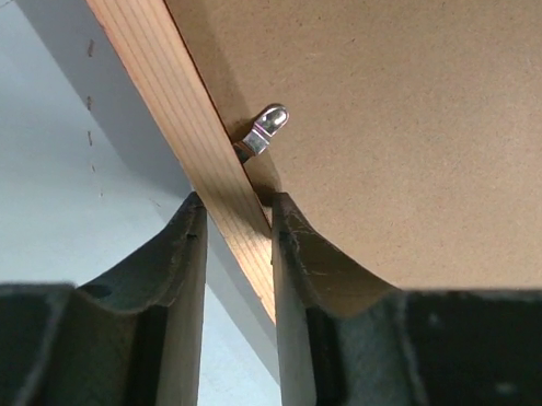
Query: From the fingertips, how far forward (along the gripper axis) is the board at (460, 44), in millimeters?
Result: 34 mm in the pointing direction.
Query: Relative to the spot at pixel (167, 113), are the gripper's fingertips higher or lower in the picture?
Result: In the picture, the gripper's fingertips appear lower than the spot at pixel (167, 113).
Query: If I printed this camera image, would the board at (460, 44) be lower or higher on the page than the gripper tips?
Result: In the camera image, the board at (460, 44) appears higher than the gripper tips.
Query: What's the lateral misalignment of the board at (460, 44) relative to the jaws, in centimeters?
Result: About 6.7 cm to the right, I think.
